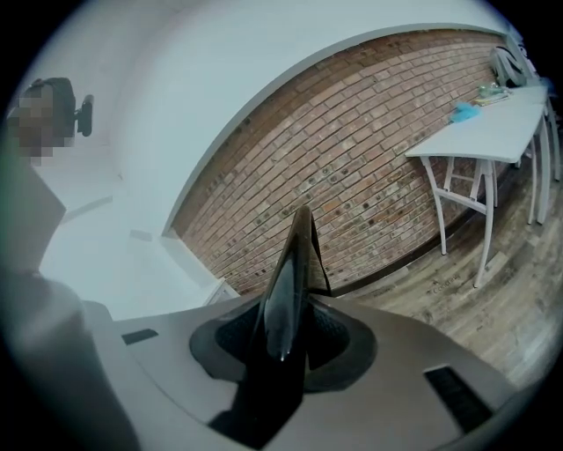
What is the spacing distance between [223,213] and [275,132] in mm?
641

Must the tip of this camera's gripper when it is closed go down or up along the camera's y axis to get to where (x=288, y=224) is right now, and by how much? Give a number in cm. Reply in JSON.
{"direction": "up", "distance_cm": 7.3}

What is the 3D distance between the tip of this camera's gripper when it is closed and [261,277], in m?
1.067

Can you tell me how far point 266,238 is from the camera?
2.995 feet

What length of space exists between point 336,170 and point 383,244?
572mm

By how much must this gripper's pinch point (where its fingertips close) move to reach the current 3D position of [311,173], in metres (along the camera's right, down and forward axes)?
(0.154, -0.349, 0.579)

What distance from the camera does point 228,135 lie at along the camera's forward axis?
628 millimetres

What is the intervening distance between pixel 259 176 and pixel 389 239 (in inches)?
36.00

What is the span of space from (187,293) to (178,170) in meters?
1.033

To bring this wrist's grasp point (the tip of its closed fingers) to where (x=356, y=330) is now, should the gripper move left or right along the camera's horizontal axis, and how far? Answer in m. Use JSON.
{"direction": "right", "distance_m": 0.044}

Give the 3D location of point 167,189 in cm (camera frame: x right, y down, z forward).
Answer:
(-84.6, -27.1, 75.3)

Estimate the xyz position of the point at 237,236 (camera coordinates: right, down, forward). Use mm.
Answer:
(-353, 69, 961)

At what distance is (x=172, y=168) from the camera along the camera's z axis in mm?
679

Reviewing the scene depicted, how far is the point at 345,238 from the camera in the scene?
0.795 m

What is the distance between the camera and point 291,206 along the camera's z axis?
2.575ft

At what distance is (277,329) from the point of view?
78mm

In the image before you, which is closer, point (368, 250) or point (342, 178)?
point (342, 178)

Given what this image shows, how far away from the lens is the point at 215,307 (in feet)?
0.242

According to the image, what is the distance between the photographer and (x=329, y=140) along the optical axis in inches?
23.55

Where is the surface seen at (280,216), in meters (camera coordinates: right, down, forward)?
(-0.030, -0.070, 0.827)

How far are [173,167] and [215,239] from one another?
62.0 centimetres

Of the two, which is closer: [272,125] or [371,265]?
[272,125]

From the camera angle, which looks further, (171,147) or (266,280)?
(266,280)

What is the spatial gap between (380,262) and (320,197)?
0.635m

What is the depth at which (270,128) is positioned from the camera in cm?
62.6

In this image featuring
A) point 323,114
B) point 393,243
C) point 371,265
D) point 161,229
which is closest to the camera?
point 323,114

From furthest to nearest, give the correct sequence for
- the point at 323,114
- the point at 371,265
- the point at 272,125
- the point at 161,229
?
the point at 161,229, the point at 371,265, the point at 272,125, the point at 323,114
